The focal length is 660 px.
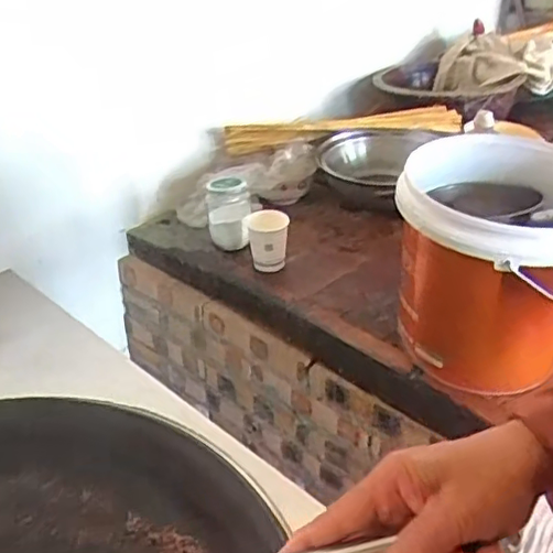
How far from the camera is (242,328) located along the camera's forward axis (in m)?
1.088

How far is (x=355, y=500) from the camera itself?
36.7cm

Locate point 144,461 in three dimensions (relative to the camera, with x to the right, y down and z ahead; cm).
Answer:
(-14.5, 20.3, 73.6)

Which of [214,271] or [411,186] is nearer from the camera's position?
[411,186]

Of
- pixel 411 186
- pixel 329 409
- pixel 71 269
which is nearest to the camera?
pixel 411 186

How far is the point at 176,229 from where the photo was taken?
1242mm

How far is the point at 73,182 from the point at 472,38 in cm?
116.6

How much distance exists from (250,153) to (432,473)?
40.88 inches

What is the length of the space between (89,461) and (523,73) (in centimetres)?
127.6

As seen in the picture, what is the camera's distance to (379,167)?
1.362 meters

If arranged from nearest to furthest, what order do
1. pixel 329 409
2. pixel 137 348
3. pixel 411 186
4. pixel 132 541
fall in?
1. pixel 132 541
2. pixel 411 186
3. pixel 329 409
4. pixel 137 348

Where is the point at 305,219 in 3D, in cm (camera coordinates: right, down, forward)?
(5.5, -10.8, 124.6)

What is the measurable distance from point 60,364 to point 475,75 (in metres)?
1.337

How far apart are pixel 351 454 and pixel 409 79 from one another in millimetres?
998

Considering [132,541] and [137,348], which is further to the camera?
[137,348]

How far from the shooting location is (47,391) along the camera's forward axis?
0.773 metres

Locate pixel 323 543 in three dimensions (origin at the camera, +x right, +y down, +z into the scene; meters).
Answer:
(0.025, 0.143, 0.363)

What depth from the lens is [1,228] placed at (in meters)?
1.044

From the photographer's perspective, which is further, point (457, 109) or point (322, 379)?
point (457, 109)

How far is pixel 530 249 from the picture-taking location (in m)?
0.724

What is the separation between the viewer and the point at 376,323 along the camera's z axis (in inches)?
38.50

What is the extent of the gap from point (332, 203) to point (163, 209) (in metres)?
0.330

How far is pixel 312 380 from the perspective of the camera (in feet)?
3.367
